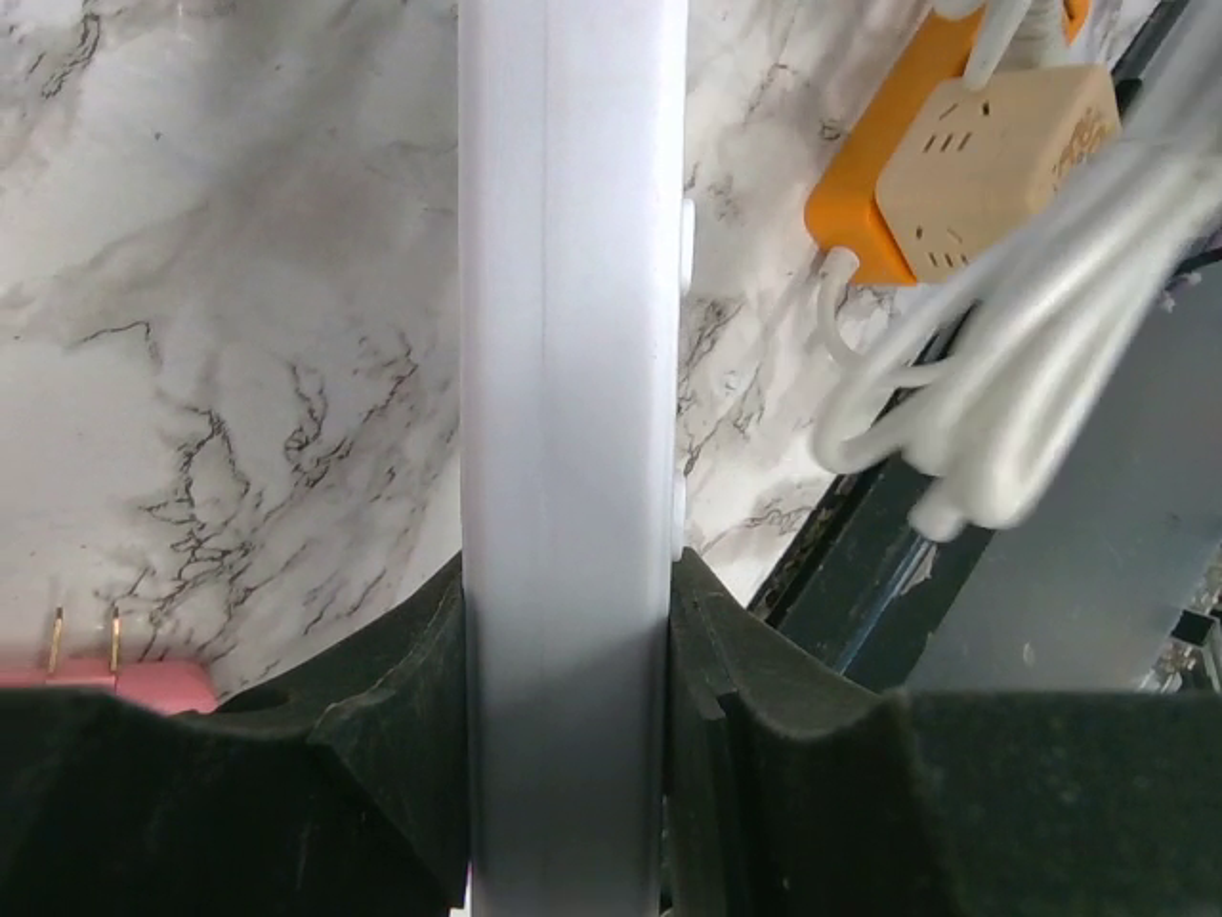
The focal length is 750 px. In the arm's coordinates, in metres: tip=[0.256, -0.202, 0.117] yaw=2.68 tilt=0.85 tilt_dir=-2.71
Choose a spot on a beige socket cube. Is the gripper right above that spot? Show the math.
Beige socket cube: at (982, 161)
Spot straight below the gripper: (405, 462)
Error right in the picture ≈ 0.171 m
Error up in the picture ≈ 0.092 m
Picture right, in the arm's axes = (cos(yaw), sin(yaw)) = (cos(2.68), sin(2.68)) = (-0.895, 0.445)
Picture up, in the arm's axes = (-sin(yaw), cos(yaw)) = (-0.445, -0.895)
Move = error right × picture right + error up × picture up = 0.171 × (-0.895, 0.445) + 0.092 × (-0.445, -0.895) = (-0.194, -0.006) m
Target = tip + move = (0.256, -0.202) + (-0.194, -0.006) = (0.062, -0.208) m
Length of the move = √((-0.194)² + (-0.006)²) = 0.194 m
Lined up (within 0.02 m)? 0.194 ≥ 0.02, so no
